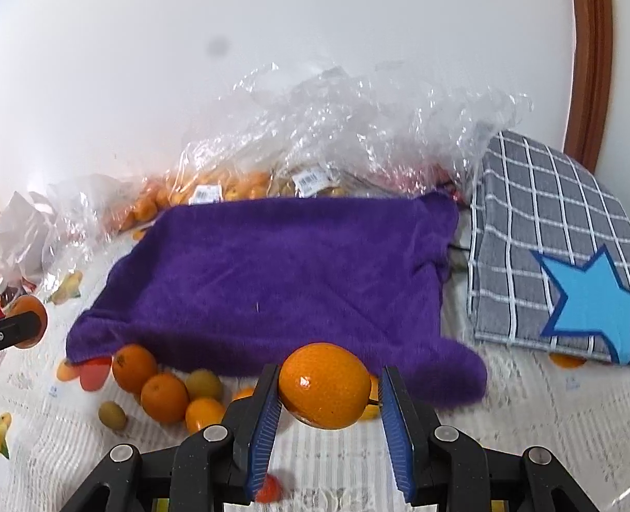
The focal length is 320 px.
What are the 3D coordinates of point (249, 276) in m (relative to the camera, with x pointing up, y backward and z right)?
(-0.021, -0.326, -0.068)

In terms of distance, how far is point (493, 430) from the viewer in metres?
0.17

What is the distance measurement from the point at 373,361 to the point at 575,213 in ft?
1.05

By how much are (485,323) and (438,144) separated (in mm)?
219

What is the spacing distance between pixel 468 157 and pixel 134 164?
0.57 metres

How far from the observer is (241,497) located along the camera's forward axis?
0.187 feet

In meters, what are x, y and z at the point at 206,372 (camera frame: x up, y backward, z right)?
(-0.087, -0.221, -0.084)

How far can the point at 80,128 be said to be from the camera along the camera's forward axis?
484mm

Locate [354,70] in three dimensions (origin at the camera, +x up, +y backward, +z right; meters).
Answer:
(0.295, -0.437, 0.058)

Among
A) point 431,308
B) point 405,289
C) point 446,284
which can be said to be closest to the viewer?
point 431,308

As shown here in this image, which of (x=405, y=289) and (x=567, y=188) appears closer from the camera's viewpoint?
(x=405, y=289)

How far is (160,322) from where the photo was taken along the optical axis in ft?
0.95

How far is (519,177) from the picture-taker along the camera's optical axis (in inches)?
13.02

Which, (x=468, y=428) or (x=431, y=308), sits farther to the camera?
(x=431, y=308)

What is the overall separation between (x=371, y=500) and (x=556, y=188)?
0.40 m

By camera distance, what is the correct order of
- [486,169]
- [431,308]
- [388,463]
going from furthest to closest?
[486,169], [431,308], [388,463]

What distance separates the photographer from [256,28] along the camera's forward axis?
397 millimetres

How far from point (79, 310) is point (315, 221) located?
0.33m

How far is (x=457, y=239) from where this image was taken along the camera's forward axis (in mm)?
341

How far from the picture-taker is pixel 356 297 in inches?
11.26

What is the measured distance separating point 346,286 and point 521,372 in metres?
0.18

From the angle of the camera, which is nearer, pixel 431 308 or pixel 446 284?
pixel 431 308

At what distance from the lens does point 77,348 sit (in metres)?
0.26
